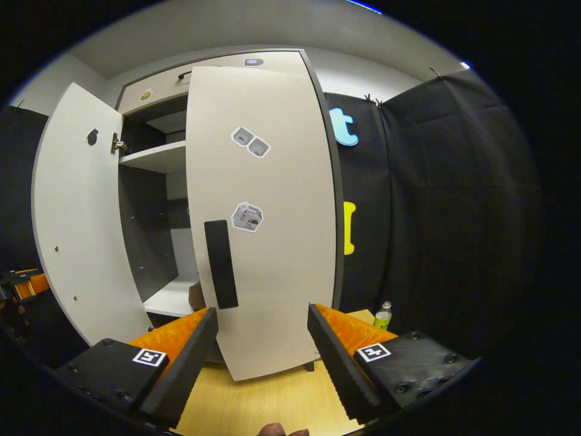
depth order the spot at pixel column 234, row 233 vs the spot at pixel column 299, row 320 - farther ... The spot at pixel column 299, row 320
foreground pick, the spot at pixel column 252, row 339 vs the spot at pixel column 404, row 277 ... The spot at pixel column 252, row 339
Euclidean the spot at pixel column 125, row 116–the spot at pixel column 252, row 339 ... 68 centimetres
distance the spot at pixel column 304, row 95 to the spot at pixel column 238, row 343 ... 60 centimetres
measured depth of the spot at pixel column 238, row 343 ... 31 centimetres
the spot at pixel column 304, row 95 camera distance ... 33 centimetres
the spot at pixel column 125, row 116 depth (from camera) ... 29 centimetres
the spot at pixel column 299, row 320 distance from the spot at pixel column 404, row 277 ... 92 centimetres
